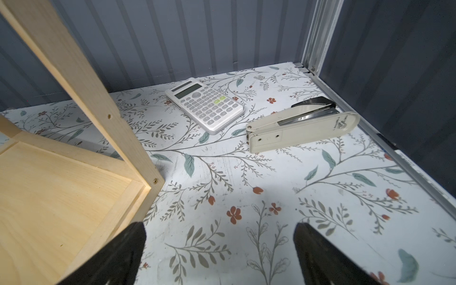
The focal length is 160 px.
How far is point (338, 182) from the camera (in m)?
0.196
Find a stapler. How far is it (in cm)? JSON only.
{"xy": [312, 121], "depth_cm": 22.2}
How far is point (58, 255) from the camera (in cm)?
14.9
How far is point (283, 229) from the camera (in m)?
0.168
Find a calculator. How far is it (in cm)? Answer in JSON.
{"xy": [209, 108], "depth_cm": 30.0}
